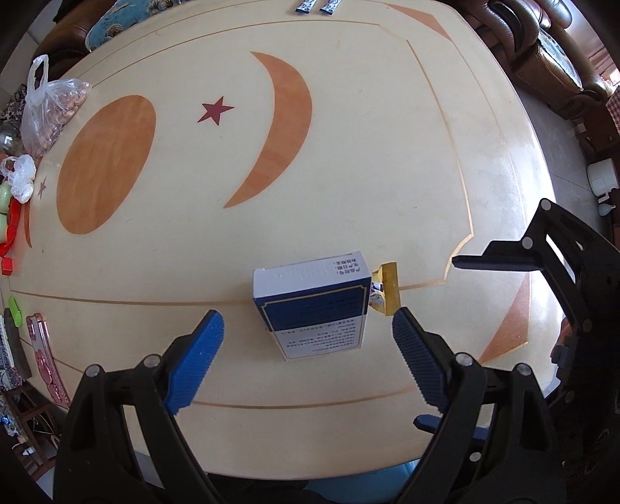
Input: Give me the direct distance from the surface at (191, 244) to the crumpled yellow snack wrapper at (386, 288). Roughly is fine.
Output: 16 centimeters.
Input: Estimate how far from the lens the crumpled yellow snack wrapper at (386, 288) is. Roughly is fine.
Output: 17 centimeters.
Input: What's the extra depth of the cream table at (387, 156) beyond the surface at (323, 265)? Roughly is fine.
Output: 8 centimeters.
